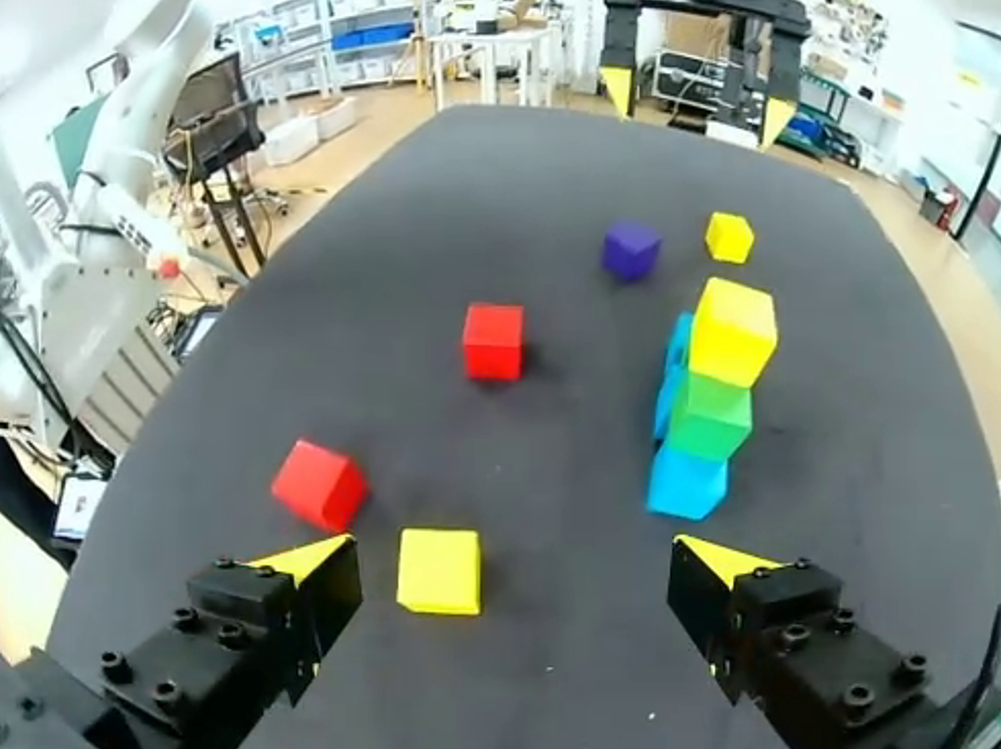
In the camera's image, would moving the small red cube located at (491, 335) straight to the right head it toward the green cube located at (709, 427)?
yes
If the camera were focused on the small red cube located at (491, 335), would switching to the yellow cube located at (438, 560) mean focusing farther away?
no
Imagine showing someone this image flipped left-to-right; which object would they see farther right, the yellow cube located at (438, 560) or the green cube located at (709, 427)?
the yellow cube
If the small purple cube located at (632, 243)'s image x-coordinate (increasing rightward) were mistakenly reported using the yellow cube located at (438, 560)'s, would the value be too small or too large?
too small
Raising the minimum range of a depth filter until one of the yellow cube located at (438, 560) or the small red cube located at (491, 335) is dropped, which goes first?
the yellow cube
